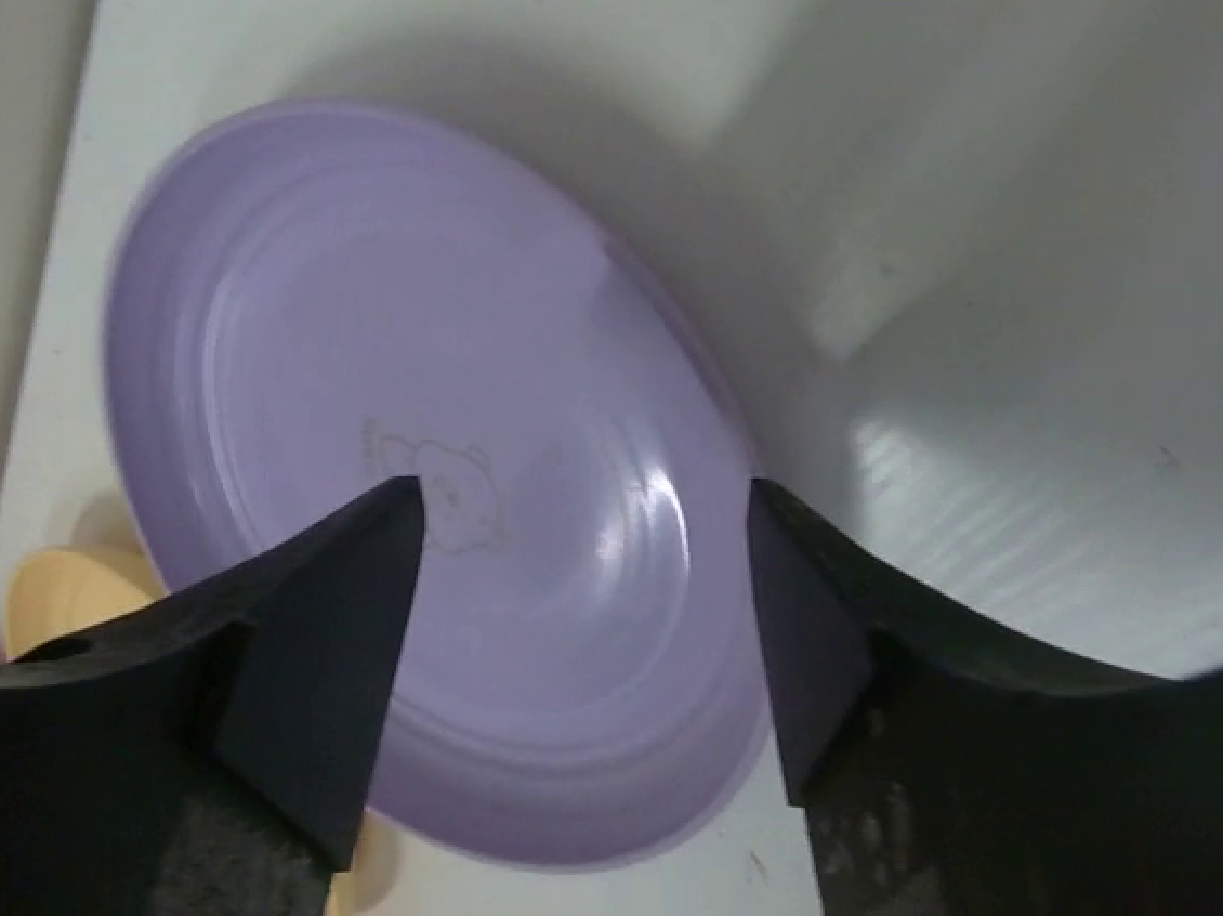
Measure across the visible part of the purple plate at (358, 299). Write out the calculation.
Real span ~ 21.6 cm
Opposite edges: (165, 169), (735, 788)
Apparent span = sqrt((735 - 165)**2 + (788 - 169)**2) = 841 px
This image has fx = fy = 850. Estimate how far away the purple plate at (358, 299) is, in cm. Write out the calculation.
Depth = focal length * real span / apparent span = 850 * 21.6 / 841 = 21.8 cm
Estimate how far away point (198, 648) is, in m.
0.074
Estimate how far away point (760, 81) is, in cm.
15.5
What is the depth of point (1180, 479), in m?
0.140
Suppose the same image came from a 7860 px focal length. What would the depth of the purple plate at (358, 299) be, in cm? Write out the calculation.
Depth = focal length * real span / apparent span = 7860 * 21.6 / 841 = 201.9 cm
